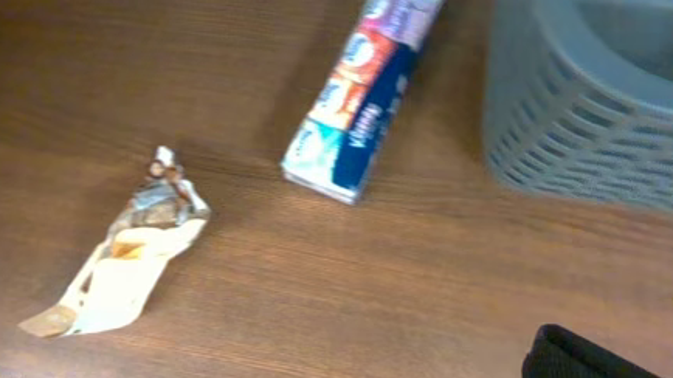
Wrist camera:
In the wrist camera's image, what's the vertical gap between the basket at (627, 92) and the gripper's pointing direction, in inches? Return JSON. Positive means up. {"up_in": 0.4}
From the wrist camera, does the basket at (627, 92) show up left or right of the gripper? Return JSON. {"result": "right"}
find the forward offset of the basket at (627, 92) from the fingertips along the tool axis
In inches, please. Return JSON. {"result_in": 5.6}
